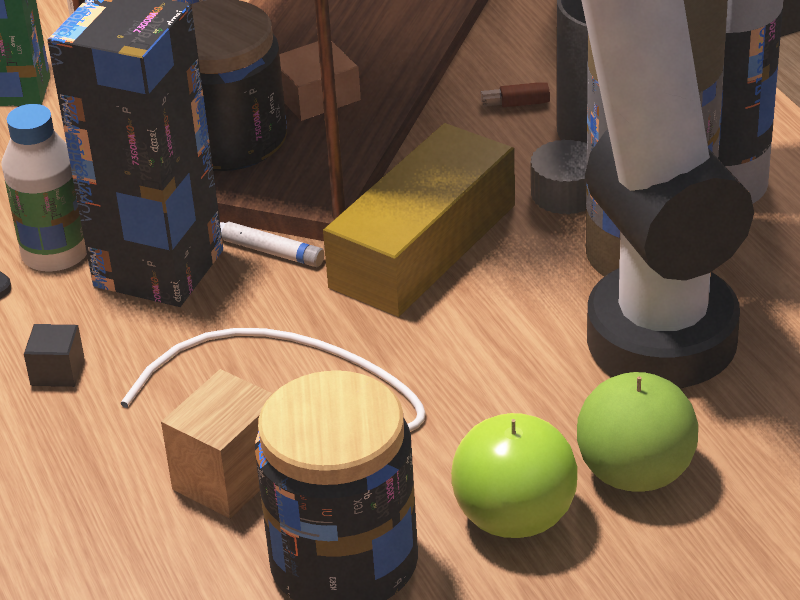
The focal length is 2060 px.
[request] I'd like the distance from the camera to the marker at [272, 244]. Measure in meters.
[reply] 1.45 meters
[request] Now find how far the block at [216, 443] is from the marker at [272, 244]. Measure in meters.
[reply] 0.25 meters
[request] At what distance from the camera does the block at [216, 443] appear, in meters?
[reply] 1.23 meters
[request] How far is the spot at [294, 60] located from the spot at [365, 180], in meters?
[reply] 0.13 meters
